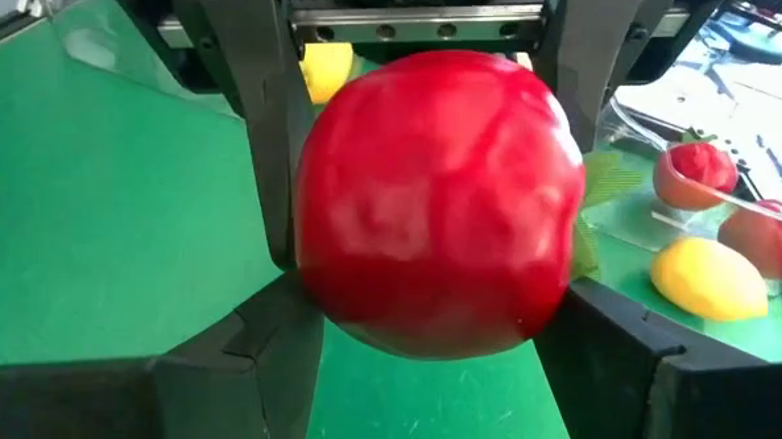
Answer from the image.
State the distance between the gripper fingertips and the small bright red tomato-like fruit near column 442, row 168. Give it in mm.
45mm.
